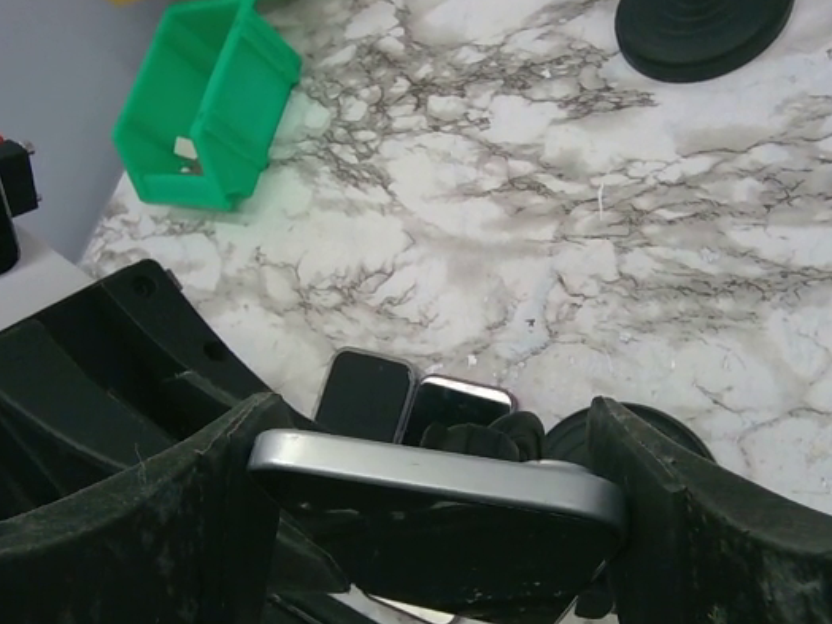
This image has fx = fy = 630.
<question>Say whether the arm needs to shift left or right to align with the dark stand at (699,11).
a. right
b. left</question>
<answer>a.</answer>
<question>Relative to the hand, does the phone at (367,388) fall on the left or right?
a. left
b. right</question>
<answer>a.</answer>
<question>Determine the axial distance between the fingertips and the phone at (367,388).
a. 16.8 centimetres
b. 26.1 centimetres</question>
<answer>a.</answer>
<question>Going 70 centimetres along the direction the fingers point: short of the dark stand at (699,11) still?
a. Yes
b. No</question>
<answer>b.</answer>
